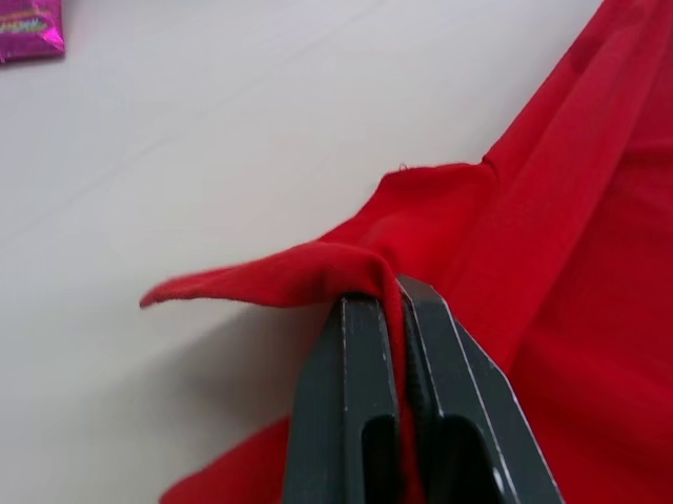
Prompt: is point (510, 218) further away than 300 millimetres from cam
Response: No.

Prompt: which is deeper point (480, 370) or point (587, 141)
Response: Point (587, 141).

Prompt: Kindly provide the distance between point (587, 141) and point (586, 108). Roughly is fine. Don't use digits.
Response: Twenty-two millimetres.

